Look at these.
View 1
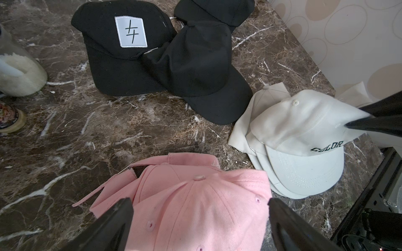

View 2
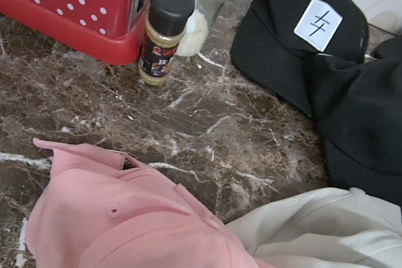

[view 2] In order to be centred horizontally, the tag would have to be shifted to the left.
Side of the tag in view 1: left.
